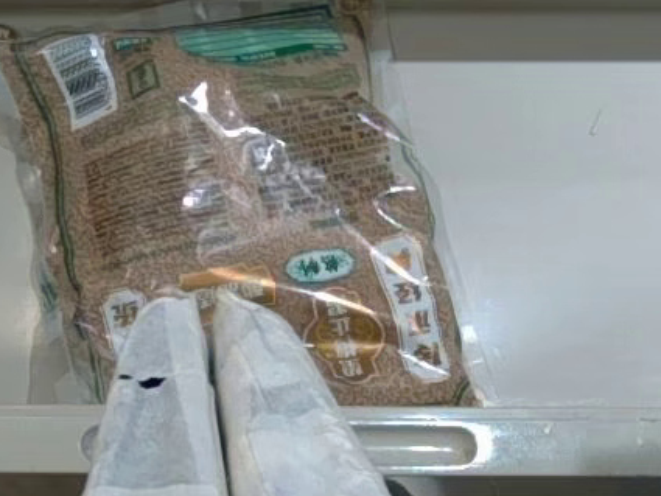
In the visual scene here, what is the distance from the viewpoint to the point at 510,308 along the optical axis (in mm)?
572

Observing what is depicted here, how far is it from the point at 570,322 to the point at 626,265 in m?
0.047

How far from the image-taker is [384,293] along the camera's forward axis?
0.533 meters

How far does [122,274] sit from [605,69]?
11.96 inches

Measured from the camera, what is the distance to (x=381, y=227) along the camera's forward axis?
1.785ft

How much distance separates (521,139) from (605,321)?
0.111 meters

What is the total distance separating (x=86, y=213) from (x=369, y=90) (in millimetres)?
166

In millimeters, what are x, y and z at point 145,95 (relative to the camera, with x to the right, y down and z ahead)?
(-101, -82, 549)

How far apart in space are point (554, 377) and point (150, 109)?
0.842ft

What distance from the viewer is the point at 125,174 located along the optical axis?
21.00 inches

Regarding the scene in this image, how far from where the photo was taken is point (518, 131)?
609 millimetres

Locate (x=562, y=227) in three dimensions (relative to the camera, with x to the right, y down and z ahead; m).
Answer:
(0.121, -0.009, 0.594)

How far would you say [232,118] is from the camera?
1.795 feet

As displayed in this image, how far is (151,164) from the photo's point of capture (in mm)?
535

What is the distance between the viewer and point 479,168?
1.956 feet

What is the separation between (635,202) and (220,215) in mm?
234

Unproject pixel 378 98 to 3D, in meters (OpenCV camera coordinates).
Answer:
(0.022, -0.080, 0.581)

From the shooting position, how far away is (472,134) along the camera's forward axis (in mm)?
602
